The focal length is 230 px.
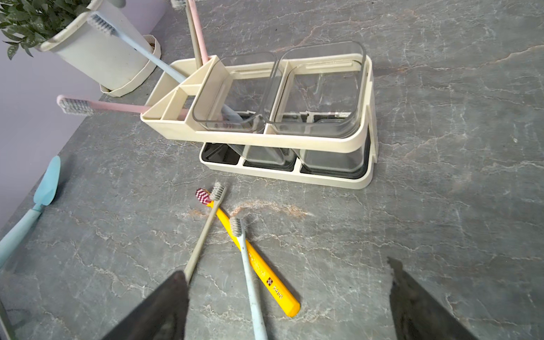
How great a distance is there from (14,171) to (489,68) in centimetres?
82.8

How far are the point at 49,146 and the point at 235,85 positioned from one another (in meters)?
0.536

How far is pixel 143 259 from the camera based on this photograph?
32.9 cm

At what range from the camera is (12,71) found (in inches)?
19.30

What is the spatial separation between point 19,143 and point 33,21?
0.251m

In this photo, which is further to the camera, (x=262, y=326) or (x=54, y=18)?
(x=54, y=18)

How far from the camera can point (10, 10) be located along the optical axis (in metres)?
0.380

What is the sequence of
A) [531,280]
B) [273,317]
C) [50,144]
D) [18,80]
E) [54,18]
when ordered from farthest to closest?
[50,144]
[18,80]
[54,18]
[273,317]
[531,280]

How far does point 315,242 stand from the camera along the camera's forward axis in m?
0.243

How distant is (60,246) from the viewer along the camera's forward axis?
41.2cm

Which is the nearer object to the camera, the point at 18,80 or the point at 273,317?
the point at 273,317

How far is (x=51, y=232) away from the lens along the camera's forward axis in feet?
1.433

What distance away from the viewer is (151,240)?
336 millimetres

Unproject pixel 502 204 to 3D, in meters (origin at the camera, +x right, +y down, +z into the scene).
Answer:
(0.197, 0.028, 0.190)

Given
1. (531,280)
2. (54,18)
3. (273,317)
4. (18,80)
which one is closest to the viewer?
(531,280)

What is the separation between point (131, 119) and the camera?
18.94 inches

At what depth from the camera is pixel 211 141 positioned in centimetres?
23.6

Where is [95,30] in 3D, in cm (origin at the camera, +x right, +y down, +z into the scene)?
(-31.3, -23.2, 42.3)

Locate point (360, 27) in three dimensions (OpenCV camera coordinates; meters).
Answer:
(0.133, -0.199, 0.329)

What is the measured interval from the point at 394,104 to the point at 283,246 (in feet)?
0.650

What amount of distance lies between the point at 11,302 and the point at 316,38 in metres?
0.612

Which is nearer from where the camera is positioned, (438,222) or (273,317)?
(438,222)

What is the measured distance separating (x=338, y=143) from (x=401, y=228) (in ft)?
0.361
